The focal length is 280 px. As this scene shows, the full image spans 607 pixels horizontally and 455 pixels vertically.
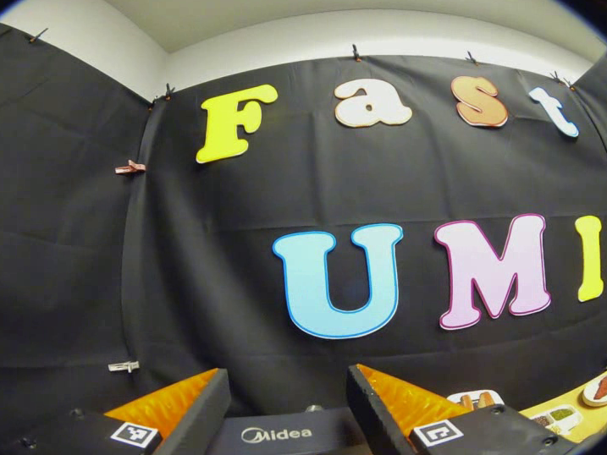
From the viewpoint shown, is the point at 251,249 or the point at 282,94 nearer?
the point at 251,249

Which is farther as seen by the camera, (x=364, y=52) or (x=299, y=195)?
(x=364, y=52)

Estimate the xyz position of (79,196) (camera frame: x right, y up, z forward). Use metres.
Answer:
(-0.656, 0.119, 0.594)

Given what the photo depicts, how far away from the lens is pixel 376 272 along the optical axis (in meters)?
0.626

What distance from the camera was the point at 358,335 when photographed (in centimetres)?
57.9

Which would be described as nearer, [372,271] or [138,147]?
[372,271]

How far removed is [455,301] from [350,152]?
536mm

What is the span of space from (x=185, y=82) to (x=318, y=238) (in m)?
1.045

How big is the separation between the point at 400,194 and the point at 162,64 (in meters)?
1.439

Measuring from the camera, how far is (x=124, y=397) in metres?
0.519

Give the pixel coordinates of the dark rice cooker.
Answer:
(275, 441)

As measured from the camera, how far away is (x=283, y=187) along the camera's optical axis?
76.3 centimetres

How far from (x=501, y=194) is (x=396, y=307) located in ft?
1.506

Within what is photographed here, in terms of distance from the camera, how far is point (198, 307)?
26.73 inches

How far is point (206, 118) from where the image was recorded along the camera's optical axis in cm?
91.8

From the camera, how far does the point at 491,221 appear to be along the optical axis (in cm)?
59.0

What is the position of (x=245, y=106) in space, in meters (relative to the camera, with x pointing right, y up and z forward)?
(-0.204, 0.513, 0.894)

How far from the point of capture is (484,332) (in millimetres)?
505
